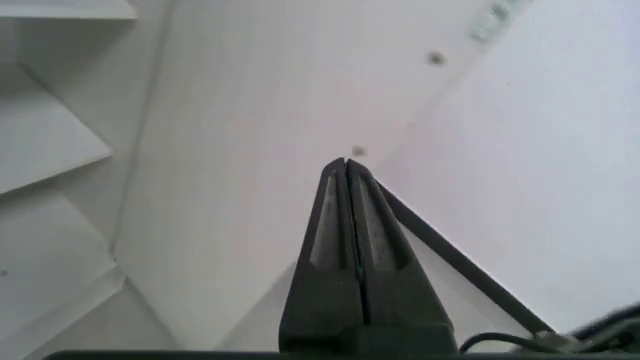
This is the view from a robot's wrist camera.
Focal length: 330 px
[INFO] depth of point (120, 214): 46.5 cm
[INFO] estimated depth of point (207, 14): 30.6 cm
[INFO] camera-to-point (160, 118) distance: 37.2 cm
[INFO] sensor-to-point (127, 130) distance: 38.7 cm
